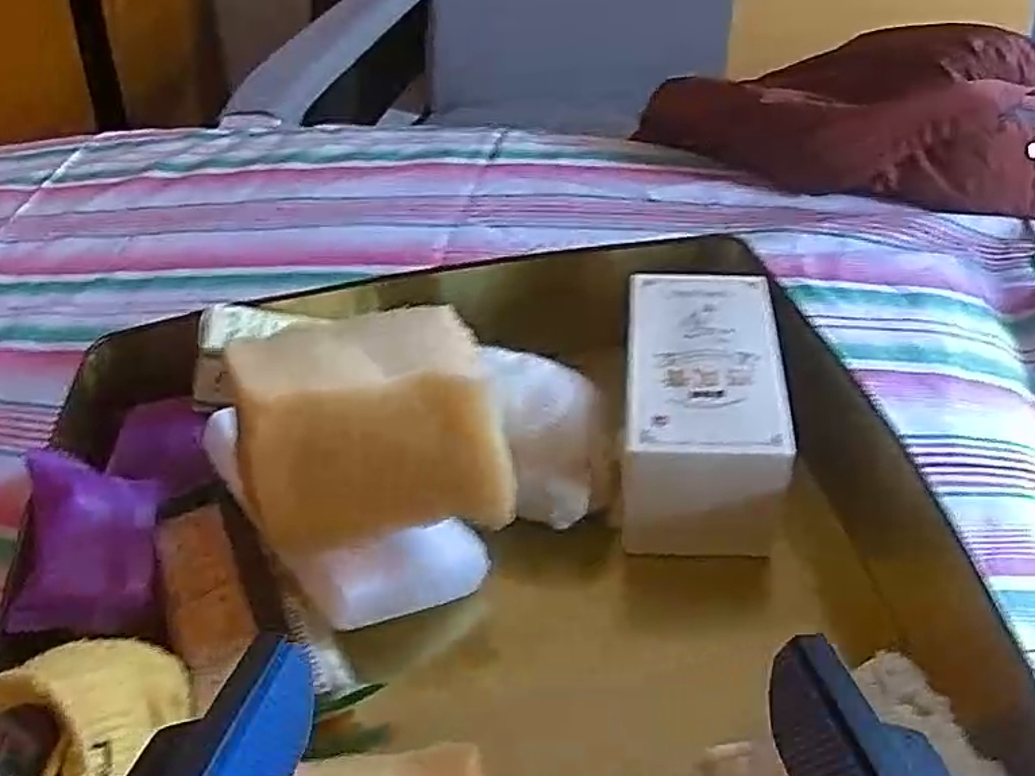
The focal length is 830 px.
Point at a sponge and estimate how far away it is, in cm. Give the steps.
Position in the image: (373, 431)
Endpoints: (239, 449), (496, 410)
Size in the image = sqrt((496 - 239)^2 + (449 - 410)^2) = 260 px
Real size ≈ 7.0 cm
Distance = focal length * real size / size in the image = 830 * 7.0 / 260 = 22.3 cm
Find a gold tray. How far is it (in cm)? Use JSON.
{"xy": [591, 668], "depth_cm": 25.7}
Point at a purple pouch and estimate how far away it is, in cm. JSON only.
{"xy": [88, 576], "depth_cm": 22.7}
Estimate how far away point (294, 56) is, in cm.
71.2
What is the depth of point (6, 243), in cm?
46.6
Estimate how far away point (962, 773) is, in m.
0.17
